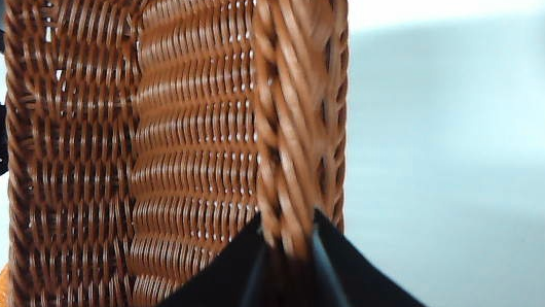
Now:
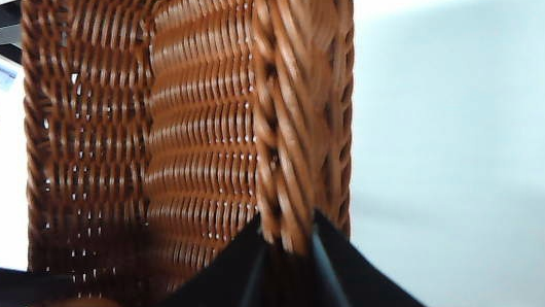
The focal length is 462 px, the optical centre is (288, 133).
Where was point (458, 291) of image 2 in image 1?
hidden
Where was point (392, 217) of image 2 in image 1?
hidden
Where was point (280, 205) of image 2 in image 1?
moved
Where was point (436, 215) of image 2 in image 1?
hidden
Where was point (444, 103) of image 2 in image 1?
hidden
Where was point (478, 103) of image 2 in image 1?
hidden
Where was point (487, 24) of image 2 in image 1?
hidden
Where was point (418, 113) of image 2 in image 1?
hidden
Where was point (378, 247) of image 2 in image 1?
hidden
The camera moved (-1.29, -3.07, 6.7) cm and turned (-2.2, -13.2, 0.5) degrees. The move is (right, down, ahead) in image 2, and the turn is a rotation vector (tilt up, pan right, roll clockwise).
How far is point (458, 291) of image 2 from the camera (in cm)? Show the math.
Same point in image 1: hidden, so can't triangulate
Estimated depth ~ 29.5 cm
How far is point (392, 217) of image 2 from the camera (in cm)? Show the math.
Same point in image 1: hidden, so can't triangulate
Estimated depth ~ 33.8 cm
